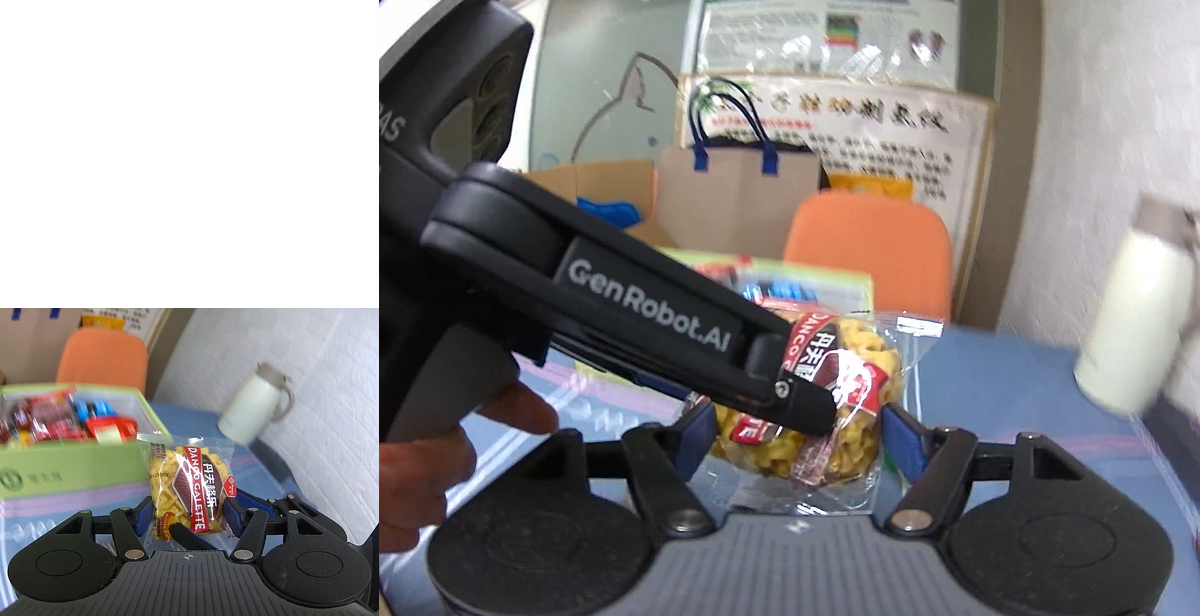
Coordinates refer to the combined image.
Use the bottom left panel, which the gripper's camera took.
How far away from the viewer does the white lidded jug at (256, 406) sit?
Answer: 48.3 centimetres
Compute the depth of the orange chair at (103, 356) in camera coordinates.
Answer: 54.7 centimetres
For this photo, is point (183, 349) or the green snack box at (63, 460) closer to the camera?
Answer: the green snack box at (63, 460)
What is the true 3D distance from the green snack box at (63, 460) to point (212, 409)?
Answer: 69.3 centimetres
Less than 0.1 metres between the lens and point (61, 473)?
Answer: no
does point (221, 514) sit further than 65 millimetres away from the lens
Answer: yes
